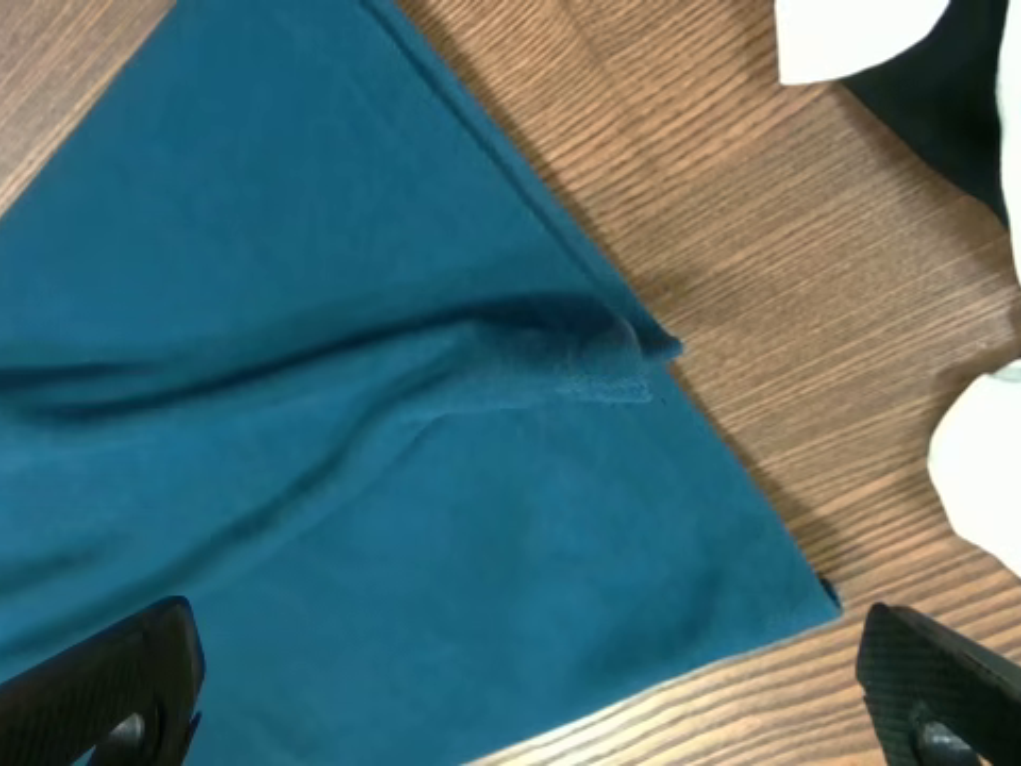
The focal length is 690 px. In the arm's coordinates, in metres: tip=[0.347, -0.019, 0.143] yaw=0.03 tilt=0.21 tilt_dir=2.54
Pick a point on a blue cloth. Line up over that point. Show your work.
Blue cloth: at (275, 386)
Going straight down, the gripper lands at: (621, 356)
Gap right in the picture ~ -0.135 m
Gap up in the picture ~ -0.021 m
Picture right, in the arm's axes = (cos(yaw), sin(yaw)) = (cos(0.03), sin(0.03)) = (1.000, 0.030)
Picture up, in the arm's axes = (-sin(yaw), cos(yaw)) = (-0.030, 1.000)
Move = gap right * picture right + gap up * picture up = -0.135 * (1.000, 0.030) + (-0.021) * (-0.030, 1.000) = (-0.134, -0.025) m
Target = tip + move = (0.347, -0.019) + (-0.134, -0.025) = (0.213, -0.044) m
Distance to move = sqrt((-0.134)**2 + (-0.025)**2) = 0.136 m
Lined up before moving (within 0.02 m)? 0.136 >= 0.02, so no
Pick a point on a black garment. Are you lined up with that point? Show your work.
Black garment: at (926, 92)
Going straight down, the gripper lands at: (621, 356)
Gap right in the picture ~ 0.082 m
Gap up in the picture ~ 0.082 m
Picture right, in the arm's axes = (cos(yaw), sin(yaw)) = (cos(0.03), sin(0.03)) = (1.000, 0.030)
Picture up, in the arm's axes = (-sin(yaw), cos(yaw)) = (-0.030, 1.000)
Move = gap right * picture right + gap up * picture up = 0.082 * (1.000, 0.030) + 0.082 * (-0.030, 1.000) = (0.080, 0.084) m
Target = tip + move = (0.347, -0.019) + (0.080, 0.084) = (0.427, 0.065) m
Distance to move = sqrt(0.080**2 + 0.084**2) = 0.116 m
Lined up (within 0.02 m)? 0.116 >= 0.02, so no
